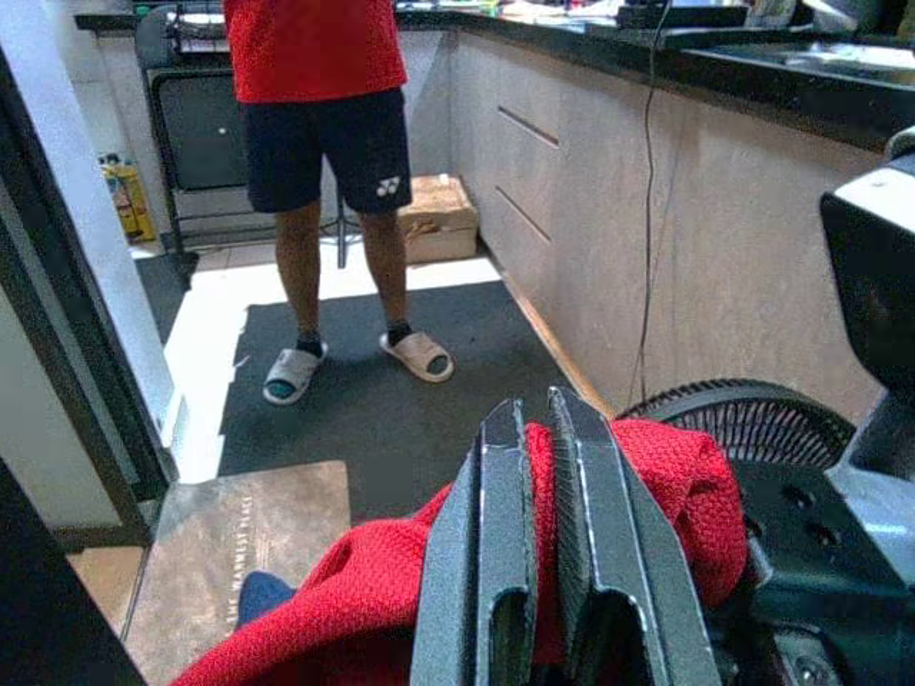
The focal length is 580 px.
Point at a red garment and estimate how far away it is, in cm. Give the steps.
Position in the image: (300, 50)
Opposite edges: (232, 51), (399, 51)
Span in the image = 399 - 232 = 167 px
Real span ≈ 31.0 cm
Distance from the camera = focal length · real span / span in the image = 580 · 31.0 / 167 = 107.7 cm
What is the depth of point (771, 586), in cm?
9.9
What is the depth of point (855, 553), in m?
0.11
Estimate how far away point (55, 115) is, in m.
0.88
